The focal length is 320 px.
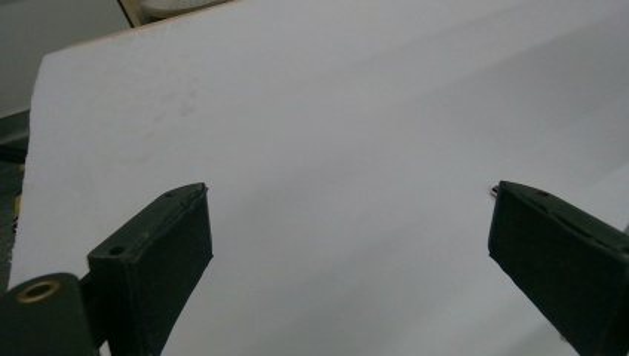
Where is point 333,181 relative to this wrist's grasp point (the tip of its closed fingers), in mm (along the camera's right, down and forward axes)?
(2, -5, 93)

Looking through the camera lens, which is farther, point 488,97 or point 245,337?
point 488,97

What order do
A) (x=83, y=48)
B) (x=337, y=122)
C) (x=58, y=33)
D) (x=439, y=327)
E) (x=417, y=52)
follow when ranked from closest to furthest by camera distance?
1. (x=439, y=327)
2. (x=337, y=122)
3. (x=417, y=52)
4. (x=83, y=48)
5. (x=58, y=33)

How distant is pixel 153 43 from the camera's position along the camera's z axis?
1.122ft

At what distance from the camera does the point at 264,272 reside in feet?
0.560

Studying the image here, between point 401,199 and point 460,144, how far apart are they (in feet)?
0.207

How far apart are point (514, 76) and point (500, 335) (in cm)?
20.8

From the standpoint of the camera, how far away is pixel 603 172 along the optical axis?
0.634ft

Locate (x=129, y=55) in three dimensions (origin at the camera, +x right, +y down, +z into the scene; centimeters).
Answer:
(-19.0, -12.6, 32.9)

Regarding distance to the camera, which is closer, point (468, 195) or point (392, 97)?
point (468, 195)

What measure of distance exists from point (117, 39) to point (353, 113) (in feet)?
0.954

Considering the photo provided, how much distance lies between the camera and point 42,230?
0.653 feet

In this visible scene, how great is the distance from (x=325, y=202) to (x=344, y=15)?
245 millimetres

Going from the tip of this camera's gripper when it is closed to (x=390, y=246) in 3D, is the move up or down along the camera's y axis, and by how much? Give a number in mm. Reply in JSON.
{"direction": "down", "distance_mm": 30}

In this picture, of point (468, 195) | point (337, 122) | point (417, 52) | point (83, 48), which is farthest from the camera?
point (83, 48)

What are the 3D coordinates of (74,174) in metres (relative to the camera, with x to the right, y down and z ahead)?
(-0.171, -0.003, 0.228)

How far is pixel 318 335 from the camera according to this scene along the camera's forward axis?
0.488ft

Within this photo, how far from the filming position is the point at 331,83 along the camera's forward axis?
0.892 feet

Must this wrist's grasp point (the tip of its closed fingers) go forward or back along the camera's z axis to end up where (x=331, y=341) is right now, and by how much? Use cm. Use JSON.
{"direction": "forward", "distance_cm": 3.3}

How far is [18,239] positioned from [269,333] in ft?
0.560

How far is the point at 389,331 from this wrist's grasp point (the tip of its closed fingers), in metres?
0.076

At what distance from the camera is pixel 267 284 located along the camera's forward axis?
6.56 inches

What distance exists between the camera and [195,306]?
0.531ft

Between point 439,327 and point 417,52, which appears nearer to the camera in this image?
point 439,327

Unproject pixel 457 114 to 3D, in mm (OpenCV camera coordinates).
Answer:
(105, -47, 236)

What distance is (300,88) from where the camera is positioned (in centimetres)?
27.1
